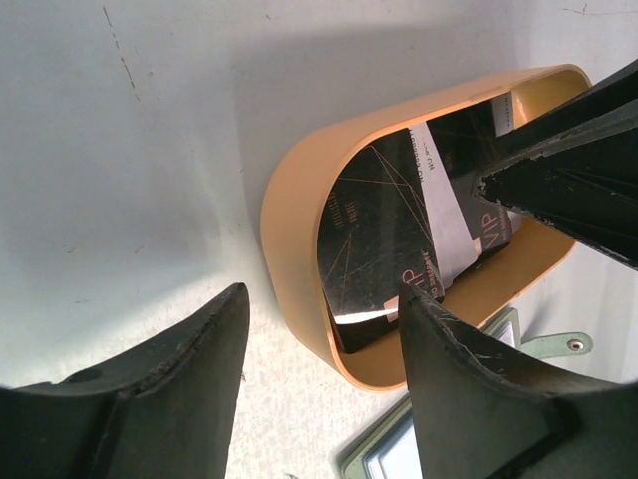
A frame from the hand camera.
Identify whichever of the point at [32, 193] and the point at [389, 37] lies farther from the camera.
(a) the point at [32, 193]
(b) the point at [389, 37]
(b) the point at [389, 37]
Can you tell how far the point at [627, 358] is from the camera?
(a) 826 mm
(b) 475 mm
(c) 274 mm
(b) 475 mm
Is the point at [480, 444] nearer the camera than the point at [278, 222] is?
(a) No
(b) Yes
(b) Yes
Check which of the point at [483, 141] and the point at [65, 33] is farther from the camera.
(a) the point at [483, 141]
(b) the point at [65, 33]
(a) the point at [483, 141]
